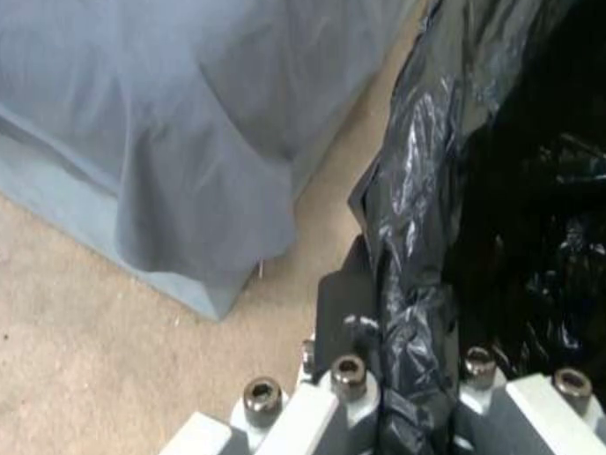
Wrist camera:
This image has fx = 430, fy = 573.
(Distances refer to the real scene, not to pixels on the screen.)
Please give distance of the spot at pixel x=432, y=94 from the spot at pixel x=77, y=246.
706 millimeters
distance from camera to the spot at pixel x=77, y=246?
702 millimeters
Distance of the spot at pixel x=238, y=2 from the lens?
406 millimeters
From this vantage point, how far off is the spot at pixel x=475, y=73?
111 millimeters
